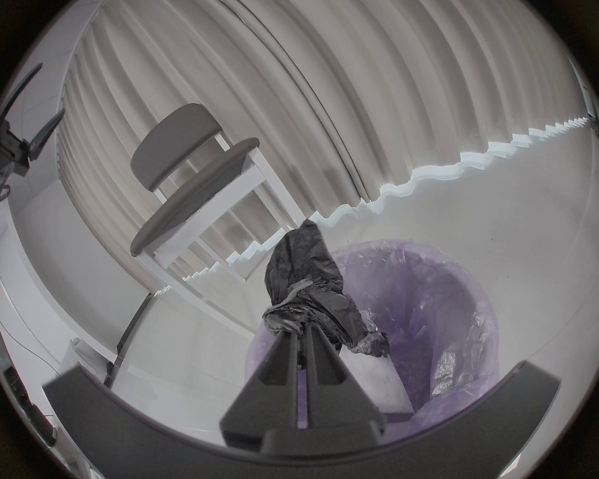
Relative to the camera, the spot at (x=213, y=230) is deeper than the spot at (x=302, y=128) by 40.9 cm.
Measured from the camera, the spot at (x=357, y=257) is 19.4 cm away.
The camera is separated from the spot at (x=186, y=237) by 30.6 cm.
